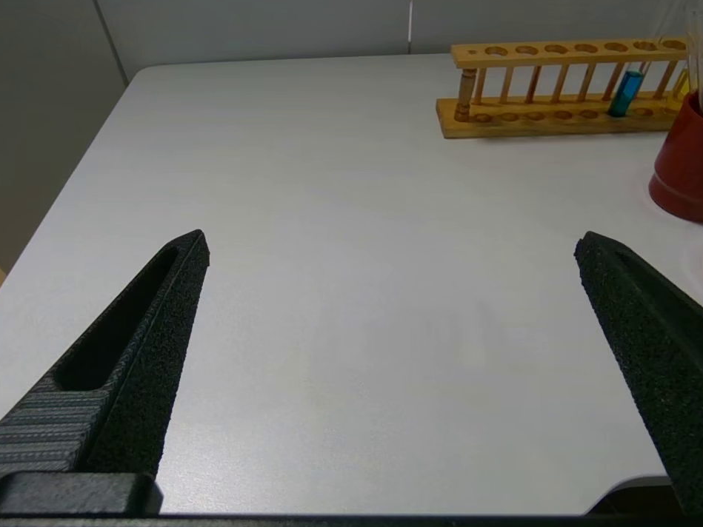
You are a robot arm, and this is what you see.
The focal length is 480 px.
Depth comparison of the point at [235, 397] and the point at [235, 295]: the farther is the point at [235, 295].
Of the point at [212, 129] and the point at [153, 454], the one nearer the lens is the point at [153, 454].
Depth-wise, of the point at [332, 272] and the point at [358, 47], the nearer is the point at [332, 272].
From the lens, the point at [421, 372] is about 274 mm away.
